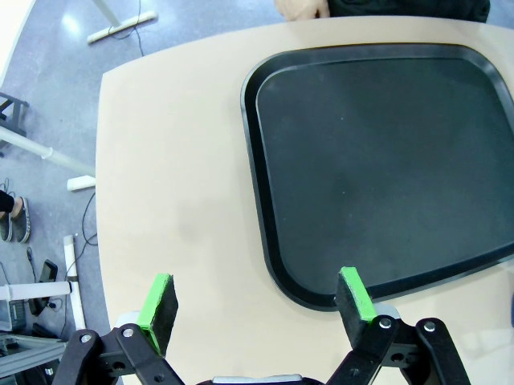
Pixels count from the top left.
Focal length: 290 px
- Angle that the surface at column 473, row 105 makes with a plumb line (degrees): 90°
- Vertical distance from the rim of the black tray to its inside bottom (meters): 0.01 m
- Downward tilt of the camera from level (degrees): 77°
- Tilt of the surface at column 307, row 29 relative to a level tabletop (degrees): 0°
